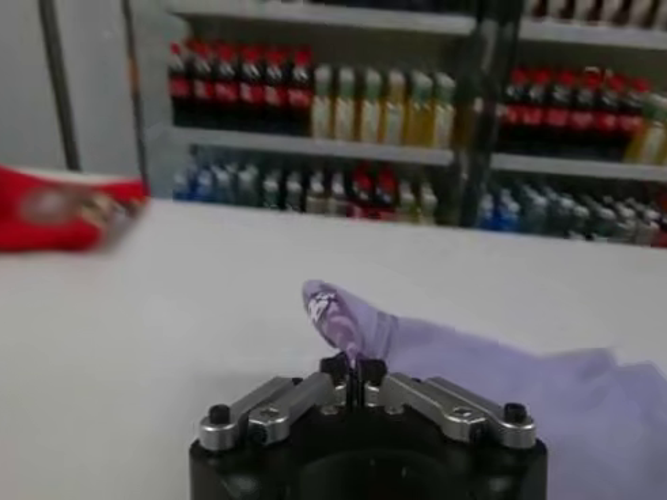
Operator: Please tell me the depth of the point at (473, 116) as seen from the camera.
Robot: ~1.23 m
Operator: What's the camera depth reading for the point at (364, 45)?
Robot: ~1.53 m
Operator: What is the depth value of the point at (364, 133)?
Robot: ~1.35 m
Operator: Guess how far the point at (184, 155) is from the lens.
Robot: ~1.54 m
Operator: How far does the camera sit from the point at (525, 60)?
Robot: ~1.52 m
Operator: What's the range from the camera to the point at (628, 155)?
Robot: ~1.38 m
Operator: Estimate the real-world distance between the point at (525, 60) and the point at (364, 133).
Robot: ~0.64 m
